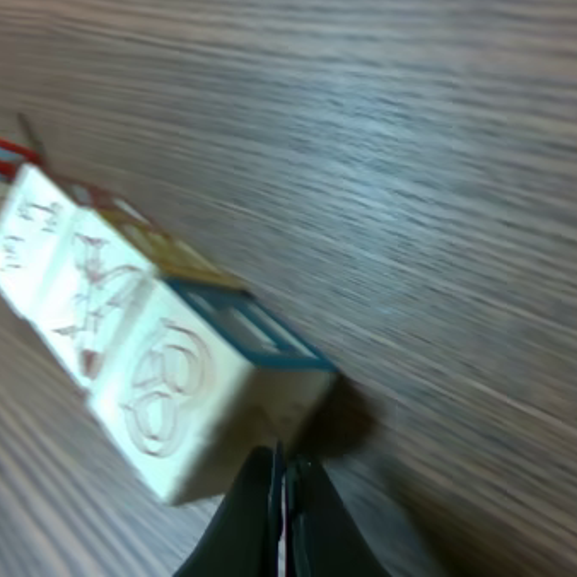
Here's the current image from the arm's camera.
aligned with the animal-marked cube located at (214, 383) within 0.03 meters? (yes/no)

Yes.

Estimate the distance between the camera and the animal-marked cube located at (214, 383). I need it in m. Round it.

0.09 meters.

